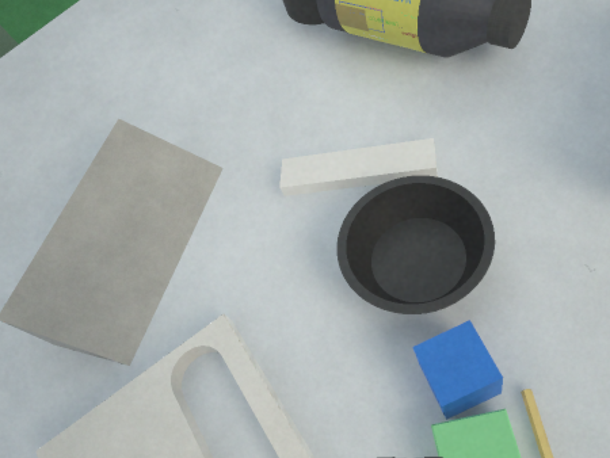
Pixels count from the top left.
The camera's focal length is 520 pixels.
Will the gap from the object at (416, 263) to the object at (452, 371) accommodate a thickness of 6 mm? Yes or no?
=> yes
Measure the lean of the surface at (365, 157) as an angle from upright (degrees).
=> 90
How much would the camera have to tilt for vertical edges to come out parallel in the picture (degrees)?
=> 55
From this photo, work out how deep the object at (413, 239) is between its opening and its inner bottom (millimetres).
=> 19
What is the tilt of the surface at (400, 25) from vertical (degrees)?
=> 9
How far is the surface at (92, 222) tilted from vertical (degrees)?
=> 52
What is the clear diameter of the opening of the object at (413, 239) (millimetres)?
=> 65
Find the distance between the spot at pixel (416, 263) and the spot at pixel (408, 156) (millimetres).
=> 64
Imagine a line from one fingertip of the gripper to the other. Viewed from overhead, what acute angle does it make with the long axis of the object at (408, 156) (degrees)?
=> 1
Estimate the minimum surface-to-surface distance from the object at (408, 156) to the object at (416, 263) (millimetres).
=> 18
